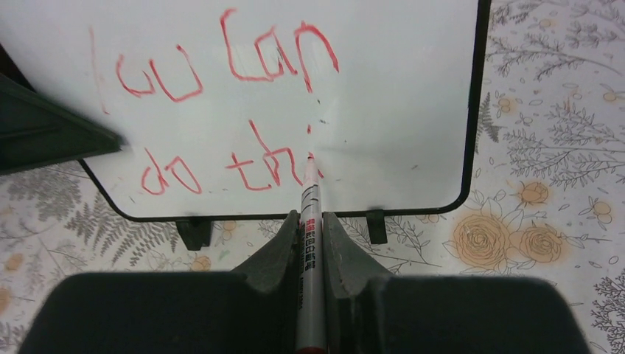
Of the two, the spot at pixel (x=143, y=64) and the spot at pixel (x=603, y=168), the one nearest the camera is the spot at pixel (x=143, y=64).
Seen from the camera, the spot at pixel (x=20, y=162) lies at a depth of 21.2 centimeters.
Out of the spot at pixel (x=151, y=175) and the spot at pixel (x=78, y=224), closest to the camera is the spot at pixel (x=151, y=175).
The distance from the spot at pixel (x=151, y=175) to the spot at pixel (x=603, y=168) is 35.3 centimeters.
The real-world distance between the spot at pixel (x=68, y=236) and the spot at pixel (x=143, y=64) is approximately 23.8 centimeters.
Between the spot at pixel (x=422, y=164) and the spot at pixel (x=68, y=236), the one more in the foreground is the spot at pixel (x=422, y=164).
